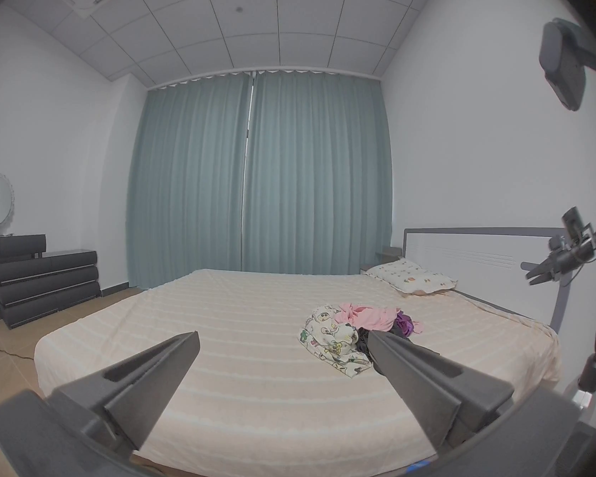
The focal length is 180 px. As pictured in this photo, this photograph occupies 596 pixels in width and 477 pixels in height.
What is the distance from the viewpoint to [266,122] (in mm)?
1911

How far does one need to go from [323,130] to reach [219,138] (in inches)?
47.49

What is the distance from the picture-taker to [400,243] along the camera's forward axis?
6.006 ft

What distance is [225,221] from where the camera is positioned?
1.93m

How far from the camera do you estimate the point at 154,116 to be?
1.80m

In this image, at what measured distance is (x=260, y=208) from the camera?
1.94m

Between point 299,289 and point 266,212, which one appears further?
point 266,212

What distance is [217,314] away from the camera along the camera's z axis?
726 millimetres

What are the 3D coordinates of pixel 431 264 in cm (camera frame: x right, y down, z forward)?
(107.4, 20.2, 130.5)

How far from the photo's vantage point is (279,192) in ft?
6.40

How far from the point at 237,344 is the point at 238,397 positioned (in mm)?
221

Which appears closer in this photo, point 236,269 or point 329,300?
point 329,300

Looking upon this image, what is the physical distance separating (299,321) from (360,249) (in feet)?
4.93

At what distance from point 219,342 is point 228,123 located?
2.26 m

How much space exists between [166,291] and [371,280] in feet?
4.87

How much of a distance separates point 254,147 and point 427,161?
1751 mm

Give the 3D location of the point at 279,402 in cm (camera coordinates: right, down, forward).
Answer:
(-3.3, 35.9, 31.7)

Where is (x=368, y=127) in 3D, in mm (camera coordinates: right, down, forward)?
(877, -1341, 1989)

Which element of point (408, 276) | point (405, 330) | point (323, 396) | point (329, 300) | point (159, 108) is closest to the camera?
point (323, 396)

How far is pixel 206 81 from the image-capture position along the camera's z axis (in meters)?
1.84

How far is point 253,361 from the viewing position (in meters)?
0.45

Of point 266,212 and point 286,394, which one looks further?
point 266,212

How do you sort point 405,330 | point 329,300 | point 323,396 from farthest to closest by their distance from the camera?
point 329,300 → point 405,330 → point 323,396
